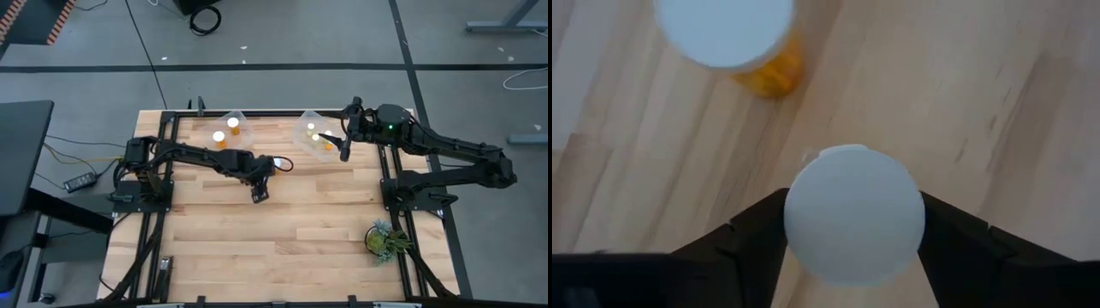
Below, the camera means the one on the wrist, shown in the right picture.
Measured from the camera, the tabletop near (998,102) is 150 mm away.
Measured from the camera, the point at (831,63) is 152 mm away.
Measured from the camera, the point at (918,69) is 151 mm away.
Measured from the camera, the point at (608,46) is 153 mm away.
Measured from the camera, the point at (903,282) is 152 mm away.
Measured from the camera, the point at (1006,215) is 150 mm away.
